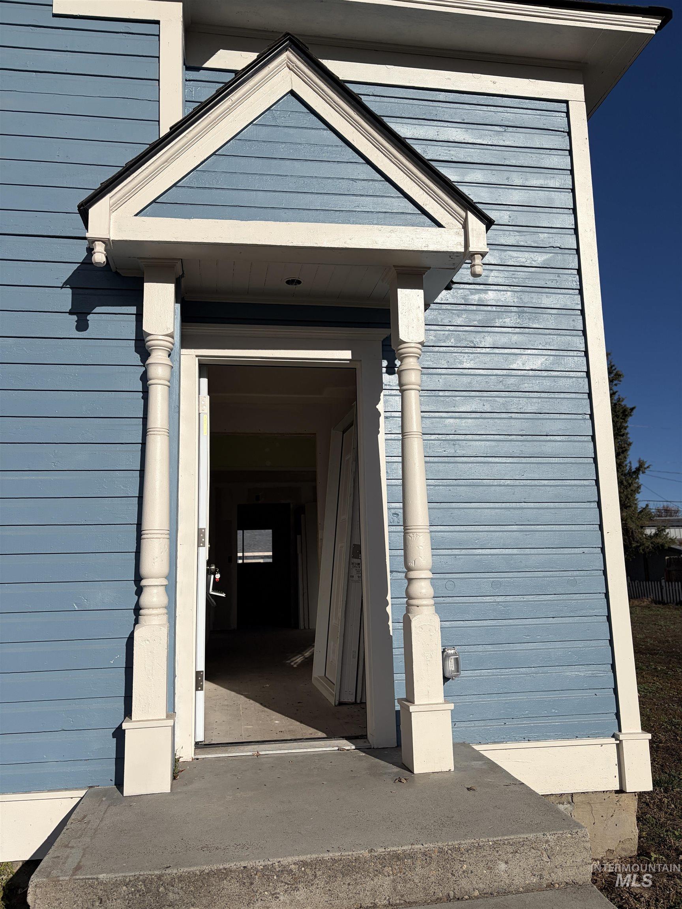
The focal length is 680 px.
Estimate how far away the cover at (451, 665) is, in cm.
371.3
